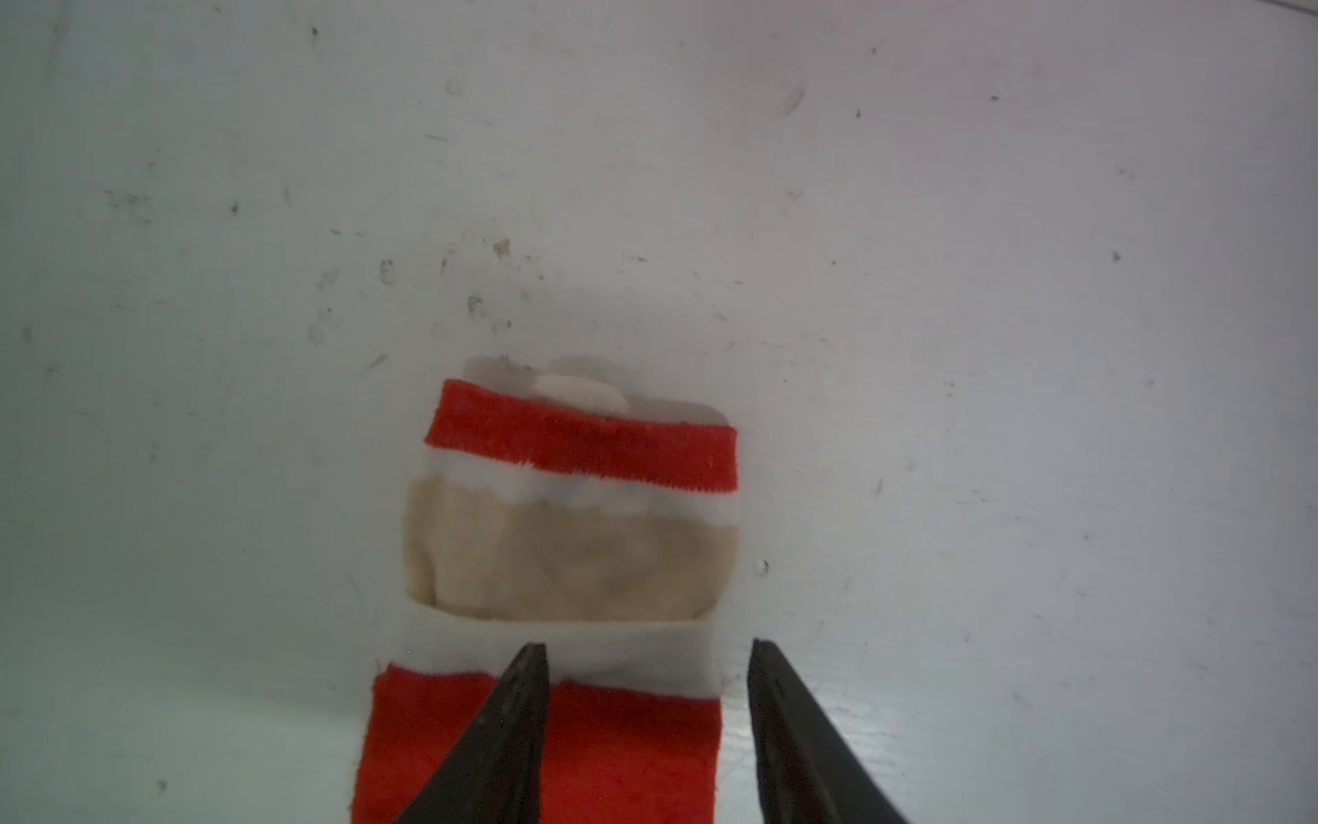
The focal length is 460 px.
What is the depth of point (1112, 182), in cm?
12.4
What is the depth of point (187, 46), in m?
0.11
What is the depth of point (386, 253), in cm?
11.0
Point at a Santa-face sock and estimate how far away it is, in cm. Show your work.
Position in the image: (570, 530)
Opposite edges: (413, 603), (709, 629)
Apparent size = √((709 − 413)² + (629 − 603)²) = 297 px
Physical size ≈ 6.9 cm
Distance from the camera = focal length × physical size / apparent size = 460 × 6.9 / 297 = 10.7 cm
